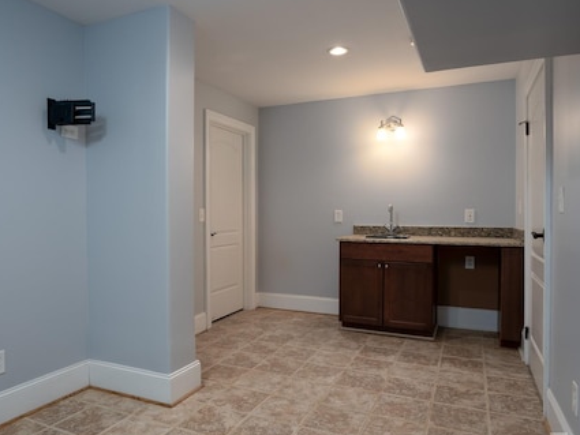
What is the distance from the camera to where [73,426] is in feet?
7.26

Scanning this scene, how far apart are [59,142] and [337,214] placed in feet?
9.93

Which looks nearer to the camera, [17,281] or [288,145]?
[17,281]

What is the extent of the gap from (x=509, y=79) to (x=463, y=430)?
10.7 feet

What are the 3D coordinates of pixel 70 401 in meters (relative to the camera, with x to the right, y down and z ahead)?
(-1.37, 1.15, 2.51)

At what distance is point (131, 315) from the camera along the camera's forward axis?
2625 mm

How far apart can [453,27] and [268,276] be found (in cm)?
393

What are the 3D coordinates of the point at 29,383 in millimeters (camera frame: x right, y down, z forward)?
(-1533, 978, 2348)

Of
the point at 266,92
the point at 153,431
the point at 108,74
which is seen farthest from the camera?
the point at 266,92

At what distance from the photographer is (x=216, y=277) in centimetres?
440

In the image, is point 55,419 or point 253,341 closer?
point 55,419

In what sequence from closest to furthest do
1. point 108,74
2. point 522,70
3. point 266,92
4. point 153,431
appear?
point 153,431 < point 108,74 < point 522,70 < point 266,92

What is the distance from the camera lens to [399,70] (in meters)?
3.83

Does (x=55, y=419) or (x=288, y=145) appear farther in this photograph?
(x=288, y=145)

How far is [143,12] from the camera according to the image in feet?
8.41

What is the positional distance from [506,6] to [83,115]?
86.9 inches

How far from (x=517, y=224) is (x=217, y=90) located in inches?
122

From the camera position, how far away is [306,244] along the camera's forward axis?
495 cm

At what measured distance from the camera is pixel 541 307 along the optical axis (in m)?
2.86

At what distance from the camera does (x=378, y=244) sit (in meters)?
4.00

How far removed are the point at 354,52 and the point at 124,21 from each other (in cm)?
171

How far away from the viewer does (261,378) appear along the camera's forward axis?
2.96 metres

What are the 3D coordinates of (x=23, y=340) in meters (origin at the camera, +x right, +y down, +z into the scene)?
(-1.55, 0.72, 2.33)
